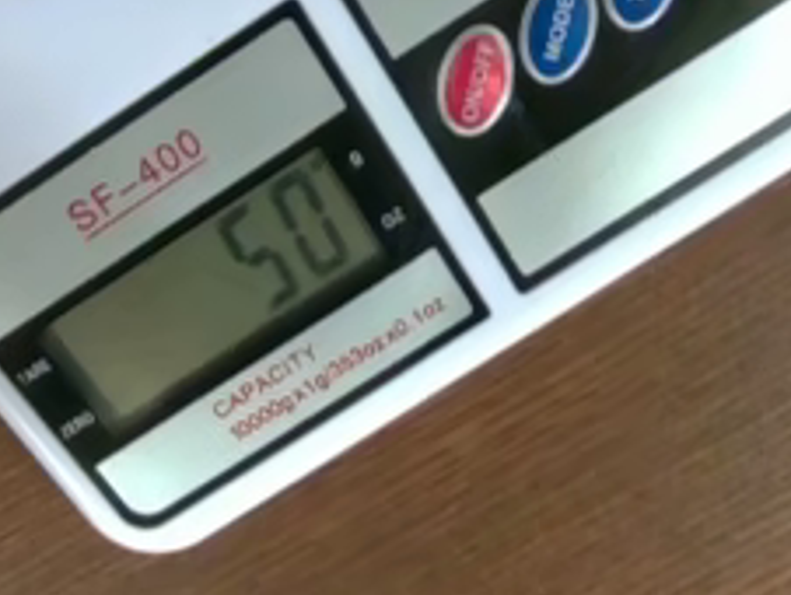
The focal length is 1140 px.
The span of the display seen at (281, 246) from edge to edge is 19 millimetres.
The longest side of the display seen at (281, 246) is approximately 51 millimetres.
